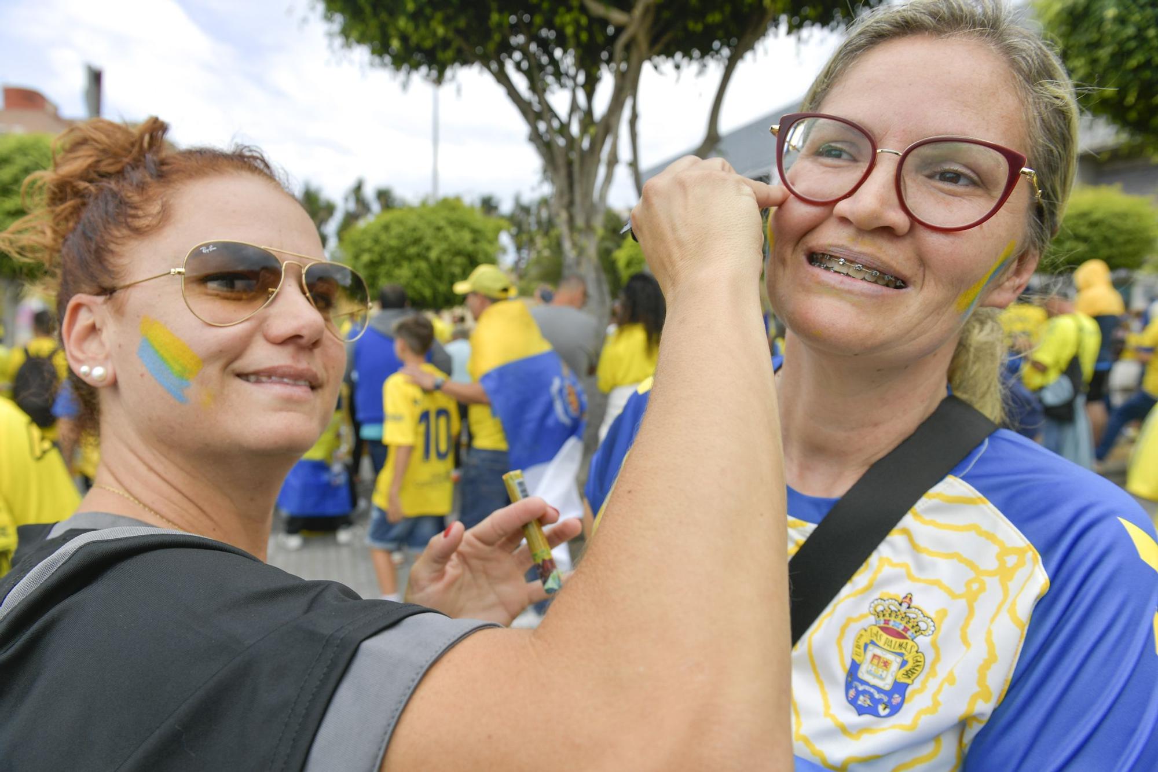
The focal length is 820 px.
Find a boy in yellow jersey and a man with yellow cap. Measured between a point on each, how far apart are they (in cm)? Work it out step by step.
Boy in yellow jersey: pixel (412, 457), depth ≈ 386.8 cm
Man with yellow cap: pixel (514, 404), depth ≈ 382.0 cm
Difference in the image plane ≈ 54.6 cm
Depth difference = 386.8 − 382.0 = 4.8 cm
Distance = √(difference in the image plane² + depth difference²) = √(54.6² + 4.8²) = 54.8 cm
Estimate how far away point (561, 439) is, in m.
3.911
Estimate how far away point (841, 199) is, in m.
1.164
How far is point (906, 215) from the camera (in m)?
1.138
